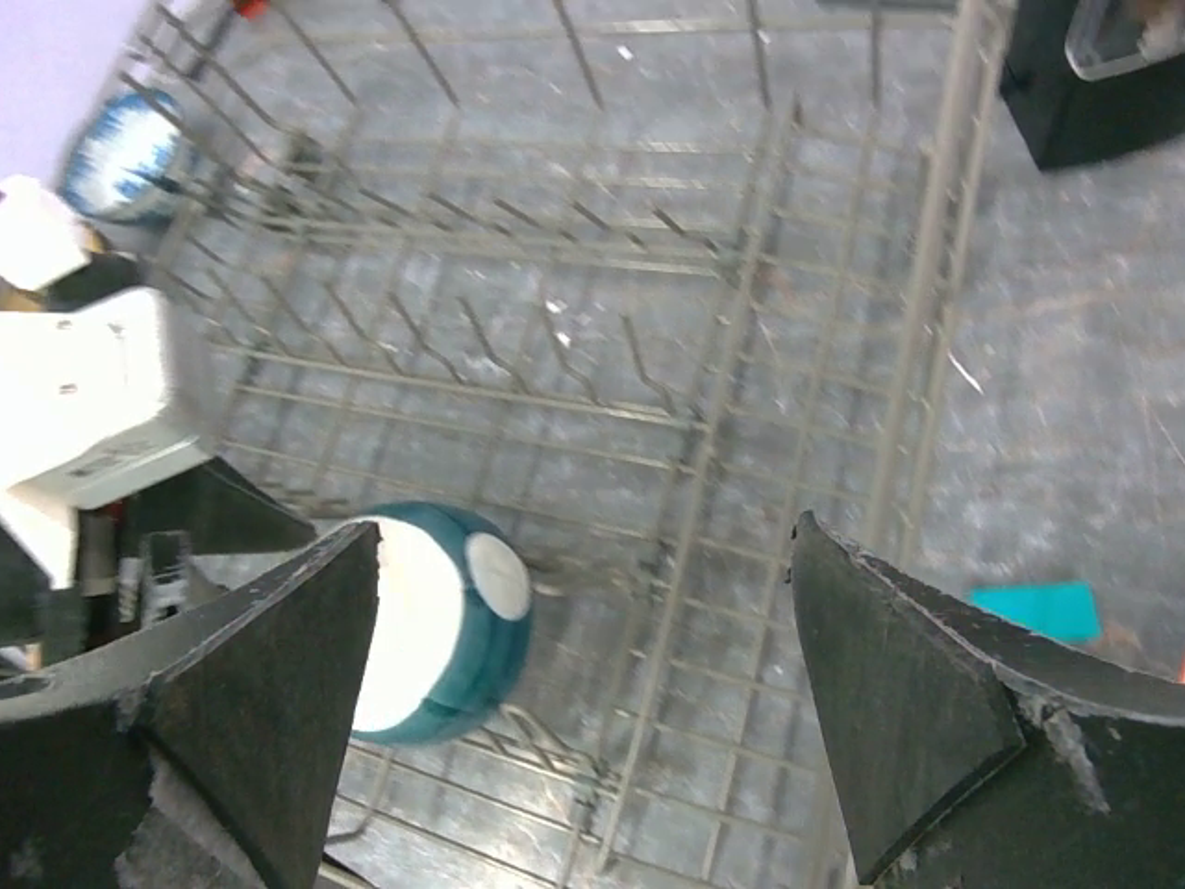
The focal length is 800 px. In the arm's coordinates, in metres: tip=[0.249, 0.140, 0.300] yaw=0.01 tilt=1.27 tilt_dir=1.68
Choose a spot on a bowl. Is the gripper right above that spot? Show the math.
Bowl: at (450, 634)
Going straight down, the gripper lands at: (764, 677)
Offset right in the image ≈ -0.113 m
Offset up in the image ≈ 0.009 m
Image right, in the arm's axes = (cos(yaw), sin(yaw)) = (cos(0.01), sin(0.01)) = (1.000, 0.010)
Image up, in the arm's axes = (-sin(yaw), cos(yaw)) = (-0.010, 1.000)
Move = offset right · image right + offset up · image up = -0.113 · (1.000, 0.010) + 0.009 · (-0.010, 1.000) = (-0.113, 0.008) m
Target = tip + move = (0.249, 0.140) + (-0.113, 0.008) = (0.136, 0.148) m
Length of the move = √((-0.113)² + 0.008²) = 0.113 m
Lined up (within 0.02 m)? 0.113 ≥ 0.02, so no
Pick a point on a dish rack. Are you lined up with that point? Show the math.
Dish rack: at (560, 249)
Going straight down, the gripper lands at: (764, 677)
Offset right in the image ≈ -0.111 m
Offset up in the image ≈ 0.275 m
Image right, in the arm's axes = (cos(yaw), sin(yaw)) = (cos(0.01), sin(0.01)) = (1.000, 0.010)
Image up, in the arm's axes = (-sin(yaw), cos(yaw)) = (-0.010, 1.000)
Move = offset right · image right + offset up · image up = -0.111 · (1.000, 0.010) + 0.275 · (-0.010, 1.000) = (-0.114, 0.274) m
Target = tip + move = (0.249, 0.140) + (-0.114, 0.274) = (0.135, 0.414) m
Length of the move = √((-0.114)² + 0.274²) = 0.297 m
Lined up (within 0.02 m)? 0.297 ≥ 0.02, so no
